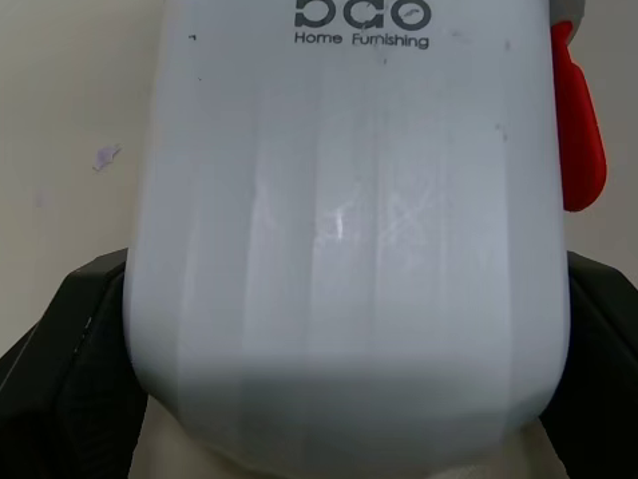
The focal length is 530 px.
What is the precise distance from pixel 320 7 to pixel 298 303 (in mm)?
41

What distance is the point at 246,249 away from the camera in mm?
64

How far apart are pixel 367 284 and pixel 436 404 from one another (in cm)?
1.6

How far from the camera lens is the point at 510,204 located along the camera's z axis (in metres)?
0.067

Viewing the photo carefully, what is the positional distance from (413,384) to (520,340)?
0.014 m

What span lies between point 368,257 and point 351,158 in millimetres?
13

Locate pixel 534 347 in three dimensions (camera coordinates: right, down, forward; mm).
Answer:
(26, 13, 64)

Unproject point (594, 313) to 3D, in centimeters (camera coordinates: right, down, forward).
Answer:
(3.6, 1.0, 7.0)

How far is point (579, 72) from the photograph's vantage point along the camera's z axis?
85mm

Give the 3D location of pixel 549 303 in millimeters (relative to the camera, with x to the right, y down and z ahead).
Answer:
(28, 8, 66)

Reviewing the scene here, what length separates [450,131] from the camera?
0.068 metres

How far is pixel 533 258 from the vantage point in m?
0.066

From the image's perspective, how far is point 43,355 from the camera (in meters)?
0.061

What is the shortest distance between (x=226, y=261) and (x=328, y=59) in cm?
3.0

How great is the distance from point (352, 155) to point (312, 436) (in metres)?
0.035

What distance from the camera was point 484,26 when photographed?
0.237ft

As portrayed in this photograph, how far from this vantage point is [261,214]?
6.5 cm

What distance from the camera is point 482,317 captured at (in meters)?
0.063
